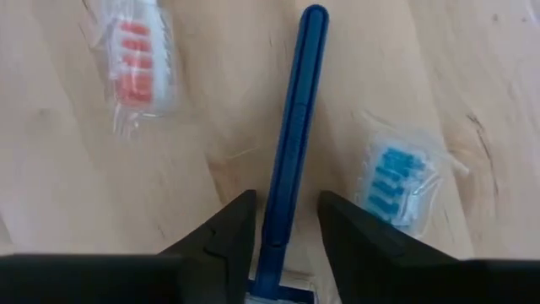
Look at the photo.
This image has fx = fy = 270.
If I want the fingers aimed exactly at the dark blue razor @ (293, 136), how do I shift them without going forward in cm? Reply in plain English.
The planar move that aligns the end effector with the dark blue razor @ (293, 136) is 0 cm left and 3 cm up.
